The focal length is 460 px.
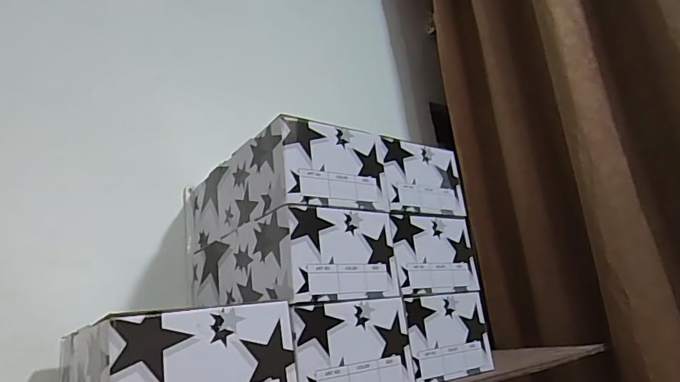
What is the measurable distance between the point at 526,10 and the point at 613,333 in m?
0.57

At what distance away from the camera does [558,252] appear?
2.633ft

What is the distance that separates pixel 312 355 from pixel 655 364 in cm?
55.4

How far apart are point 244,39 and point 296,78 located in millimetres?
141

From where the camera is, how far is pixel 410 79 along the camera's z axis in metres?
1.16

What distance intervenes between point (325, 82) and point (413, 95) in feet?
0.76

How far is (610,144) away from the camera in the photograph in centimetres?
74.6

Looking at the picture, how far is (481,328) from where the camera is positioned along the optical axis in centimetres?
60.8

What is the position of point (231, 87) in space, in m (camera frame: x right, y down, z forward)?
(-0.245, -0.233, 1.030)

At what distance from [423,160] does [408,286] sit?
0.18m

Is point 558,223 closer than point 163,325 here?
No

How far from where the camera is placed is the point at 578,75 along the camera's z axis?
2.475 ft

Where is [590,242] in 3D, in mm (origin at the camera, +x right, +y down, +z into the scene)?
(399, 82, 731)

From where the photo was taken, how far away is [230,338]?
36.9 centimetres

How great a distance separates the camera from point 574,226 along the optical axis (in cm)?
76.3

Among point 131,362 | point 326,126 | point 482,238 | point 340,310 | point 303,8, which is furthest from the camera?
point 303,8

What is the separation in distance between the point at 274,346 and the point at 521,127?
0.68m

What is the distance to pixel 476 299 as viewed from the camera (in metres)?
0.61

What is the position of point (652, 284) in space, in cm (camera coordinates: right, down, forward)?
(46.7, 14.0, 68.5)

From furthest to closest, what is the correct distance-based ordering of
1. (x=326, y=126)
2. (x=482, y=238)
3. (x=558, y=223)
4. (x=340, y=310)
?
1. (x=482, y=238)
2. (x=558, y=223)
3. (x=326, y=126)
4. (x=340, y=310)

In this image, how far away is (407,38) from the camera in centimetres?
115.6

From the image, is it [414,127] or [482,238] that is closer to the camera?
[482,238]

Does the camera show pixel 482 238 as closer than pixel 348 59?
Yes
